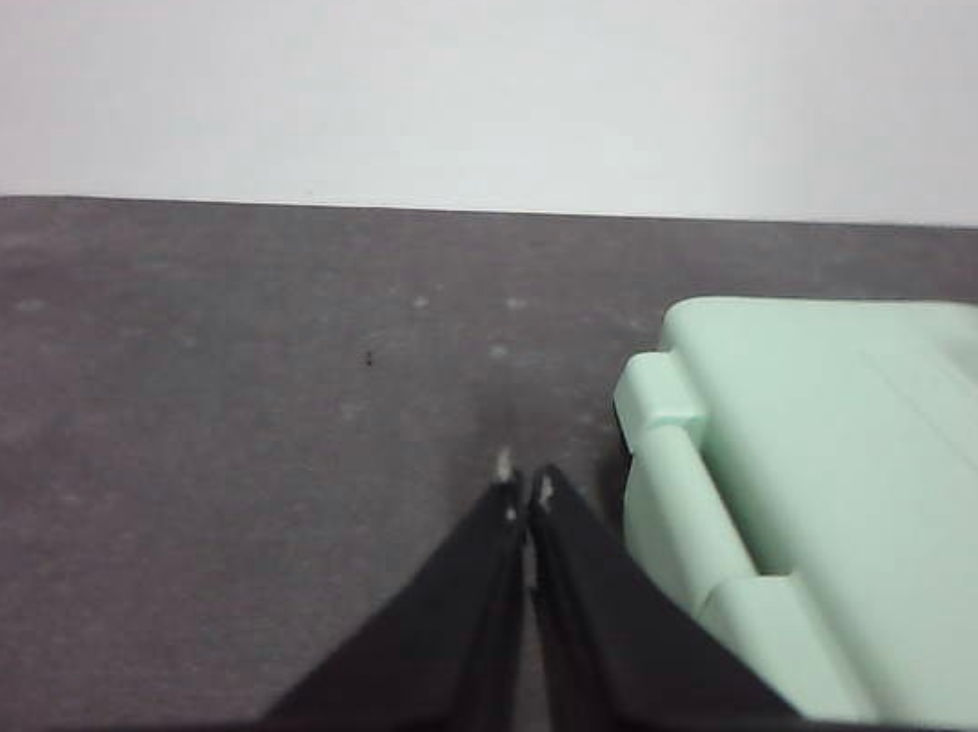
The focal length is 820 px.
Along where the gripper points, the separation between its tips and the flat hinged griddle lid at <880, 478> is 11.0 centimeters.
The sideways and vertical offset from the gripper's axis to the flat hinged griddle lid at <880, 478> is 10.5 centimeters to the right and 6.8 centimeters down.
